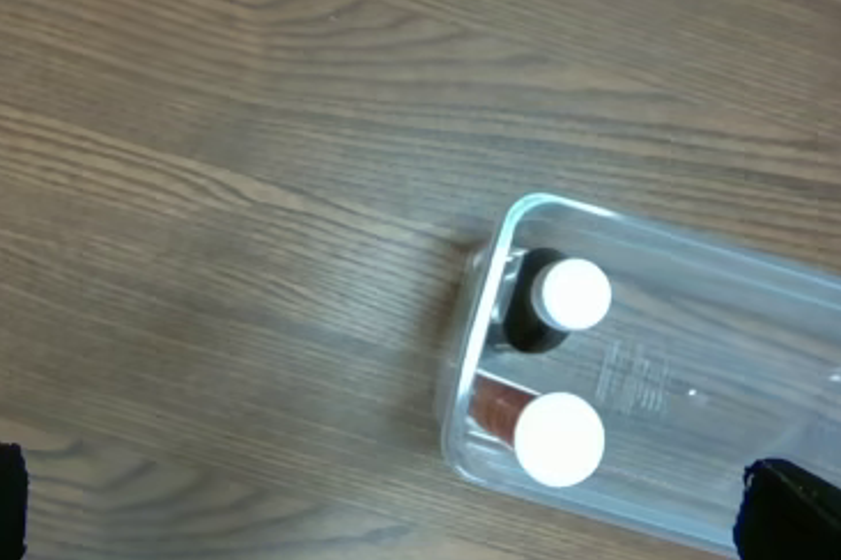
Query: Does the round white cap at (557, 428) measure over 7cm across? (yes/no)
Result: No.
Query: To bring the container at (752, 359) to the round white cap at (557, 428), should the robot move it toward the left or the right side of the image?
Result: Left.
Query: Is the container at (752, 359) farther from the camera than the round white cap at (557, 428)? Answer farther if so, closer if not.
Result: Farther.
